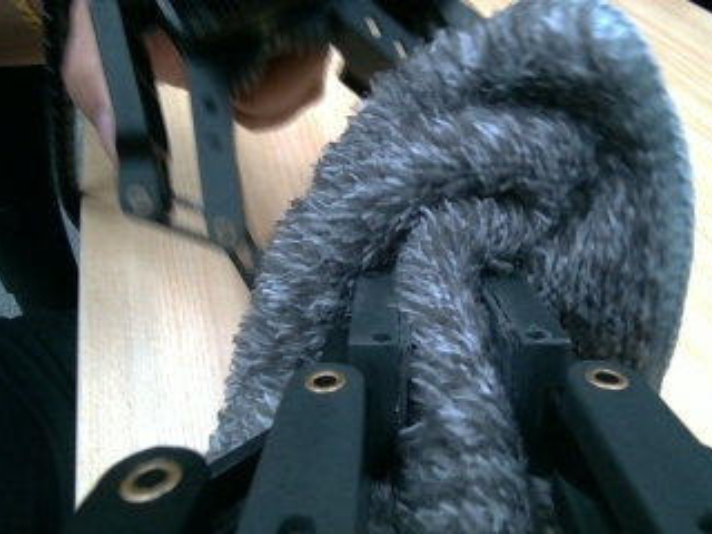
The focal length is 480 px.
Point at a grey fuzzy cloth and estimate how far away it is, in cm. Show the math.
Location: (506, 167)
Opposite edges: (312, 187), (672, 347)
Size in the image = sqrt((672 - 312)^2 + (347 - 187)^2) = 394 px
True size: about 7.8 cm
Distance = focal length * true size / size in the image = 480 * 7.8 / 394 = 9.5 cm
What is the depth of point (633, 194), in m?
0.090
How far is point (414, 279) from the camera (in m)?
0.088
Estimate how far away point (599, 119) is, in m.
0.088
